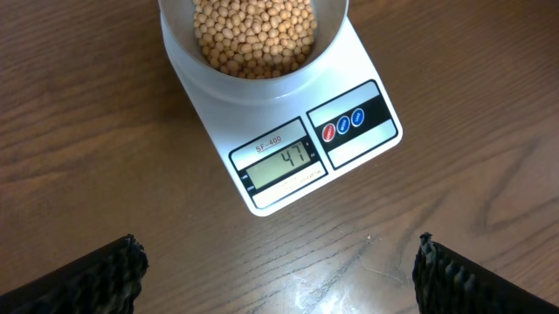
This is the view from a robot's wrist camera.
| the scale at pixel (350, 153) offset from gripper (L/R) | 6 cm to the right |
| gripper advance needed to reach the scale at pixel (350, 153) | 15 cm |
